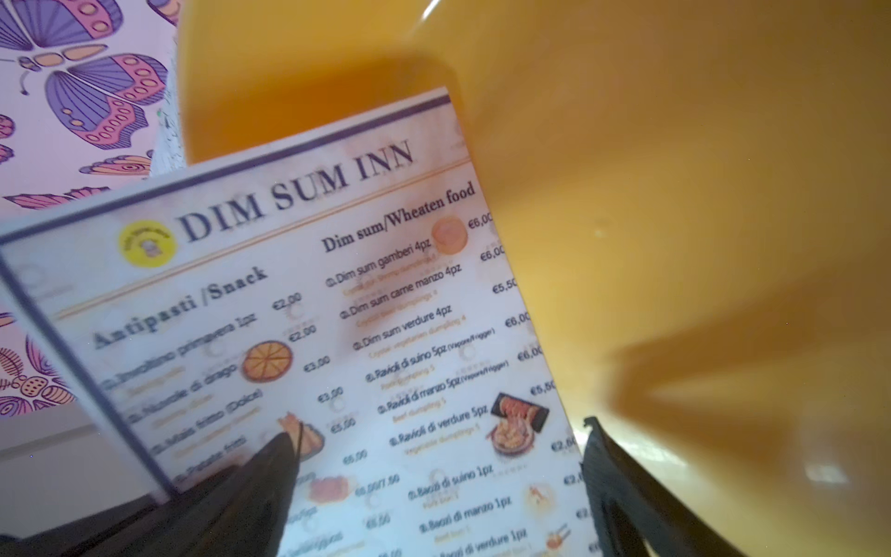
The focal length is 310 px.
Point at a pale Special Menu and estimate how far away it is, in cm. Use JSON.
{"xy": [289, 285], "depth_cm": 10.5}
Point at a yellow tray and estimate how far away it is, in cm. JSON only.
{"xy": [679, 134], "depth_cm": 7.3}
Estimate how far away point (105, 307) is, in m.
0.092
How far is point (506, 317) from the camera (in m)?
0.113
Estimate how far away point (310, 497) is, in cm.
11.0
